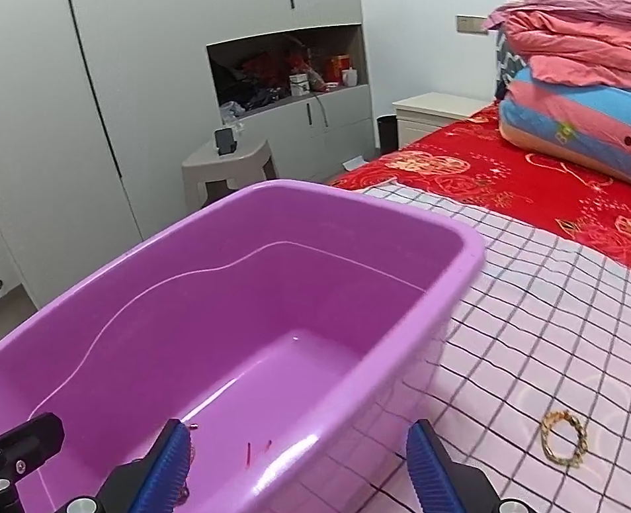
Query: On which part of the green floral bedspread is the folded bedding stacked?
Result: The floral bedspread is red, not green.
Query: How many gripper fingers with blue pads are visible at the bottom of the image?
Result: Two gripper fingers with blue pads are visible.
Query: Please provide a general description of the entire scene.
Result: The scene shows a bedroom in which a large purple plastic tub stands beside a checked cloth with a gold-coloured ring-shaped item on it. Behind them are a red floral bedspread with folded bedding, a small stool, and pale cabinets with a cluttered open shelf. Parts of a gripper are visible along the lower edge.
Query: Say which is nearer to the lens: the spot at pixel (341, 85) or the checked cloth @ (594, 347).
Result: the checked cloth @ (594, 347)
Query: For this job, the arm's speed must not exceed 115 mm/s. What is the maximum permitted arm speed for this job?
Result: The maximum permitted arm speed is 115 mm/s.
